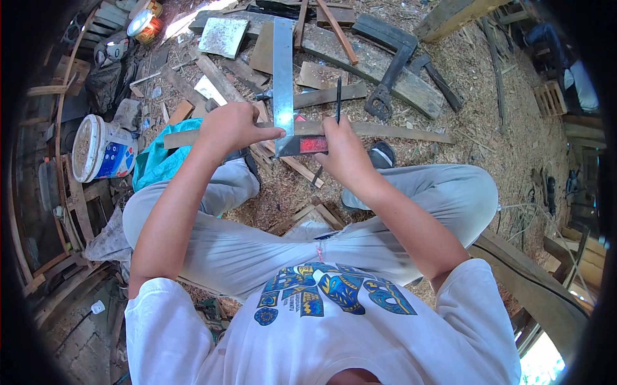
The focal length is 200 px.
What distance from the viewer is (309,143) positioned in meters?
0.390

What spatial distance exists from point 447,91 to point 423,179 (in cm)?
51.7

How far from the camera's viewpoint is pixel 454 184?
30.0cm

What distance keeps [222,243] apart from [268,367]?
0.849ft

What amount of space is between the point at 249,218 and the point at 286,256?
1.432 ft

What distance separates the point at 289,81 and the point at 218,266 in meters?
0.383

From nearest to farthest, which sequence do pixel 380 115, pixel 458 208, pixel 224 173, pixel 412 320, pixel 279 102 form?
pixel 412 320 < pixel 458 208 < pixel 279 102 < pixel 224 173 < pixel 380 115

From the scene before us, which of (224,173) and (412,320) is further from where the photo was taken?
(224,173)

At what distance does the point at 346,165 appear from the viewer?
0.314 metres

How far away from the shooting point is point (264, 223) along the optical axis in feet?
2.535

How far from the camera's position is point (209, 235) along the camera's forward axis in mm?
330

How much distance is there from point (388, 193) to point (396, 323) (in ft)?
0.638

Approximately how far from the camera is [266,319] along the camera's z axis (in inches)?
8.34

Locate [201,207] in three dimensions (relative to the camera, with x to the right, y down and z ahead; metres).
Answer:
(-0.255, 0.020, 0.406)

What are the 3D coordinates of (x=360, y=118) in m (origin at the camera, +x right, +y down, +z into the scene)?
(0.181, -0.295, 0.674)

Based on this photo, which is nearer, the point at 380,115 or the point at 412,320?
the point at 412,320

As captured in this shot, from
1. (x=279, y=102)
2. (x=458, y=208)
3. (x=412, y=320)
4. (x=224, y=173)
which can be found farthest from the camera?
(x=224, y=173)

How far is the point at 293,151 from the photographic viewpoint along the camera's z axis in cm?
37.7

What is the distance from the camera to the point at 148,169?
1.703ft

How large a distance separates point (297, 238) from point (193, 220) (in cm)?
35.8

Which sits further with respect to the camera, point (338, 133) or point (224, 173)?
point (224, 173)

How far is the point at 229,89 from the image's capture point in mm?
629

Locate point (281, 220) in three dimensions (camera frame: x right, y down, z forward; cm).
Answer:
(-11.6, 8.5, 75.0)
